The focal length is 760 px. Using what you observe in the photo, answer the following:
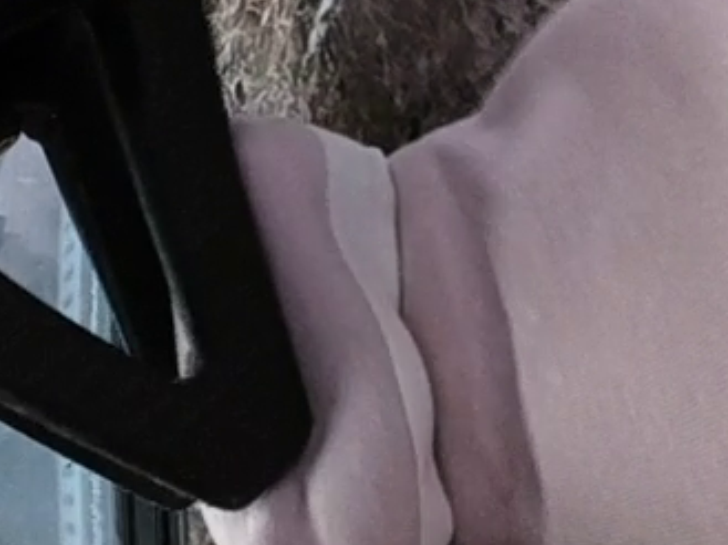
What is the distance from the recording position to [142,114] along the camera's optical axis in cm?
7.5

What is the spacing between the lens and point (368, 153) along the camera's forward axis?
99 millimetres

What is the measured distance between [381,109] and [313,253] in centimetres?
4.4

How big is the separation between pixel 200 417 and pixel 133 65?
0.04m

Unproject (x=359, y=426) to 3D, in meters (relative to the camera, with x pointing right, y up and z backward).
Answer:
(0.000, -0.017, -0.083)

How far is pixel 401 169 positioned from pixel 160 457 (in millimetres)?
48

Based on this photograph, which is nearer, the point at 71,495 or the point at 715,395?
the point at 715,395

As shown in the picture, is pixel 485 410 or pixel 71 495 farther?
pixel 71 495

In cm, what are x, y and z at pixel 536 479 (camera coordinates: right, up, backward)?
(1.9, -2.2, -7.9)

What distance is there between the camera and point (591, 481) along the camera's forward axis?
0.244ft

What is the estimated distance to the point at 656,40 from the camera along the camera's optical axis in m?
0.07

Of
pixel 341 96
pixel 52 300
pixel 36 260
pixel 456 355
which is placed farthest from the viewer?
pixel 36 260

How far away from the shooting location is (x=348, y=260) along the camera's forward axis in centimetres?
9.0

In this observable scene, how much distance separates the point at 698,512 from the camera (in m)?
0.07

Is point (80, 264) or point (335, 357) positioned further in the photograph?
point (80, 264)

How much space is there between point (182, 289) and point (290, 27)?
9.2 cm

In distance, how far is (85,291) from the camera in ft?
0.85

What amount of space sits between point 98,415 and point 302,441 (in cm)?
2.4

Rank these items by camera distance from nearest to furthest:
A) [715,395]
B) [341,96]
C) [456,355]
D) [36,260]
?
1. [715,395]
2. [456,355]
3. [341,96]
4. [36,260]

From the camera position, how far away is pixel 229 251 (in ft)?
0.26

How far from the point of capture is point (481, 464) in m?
0.08

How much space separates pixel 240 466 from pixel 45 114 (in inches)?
2.28

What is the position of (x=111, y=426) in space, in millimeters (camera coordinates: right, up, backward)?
(-25, -15, -71)
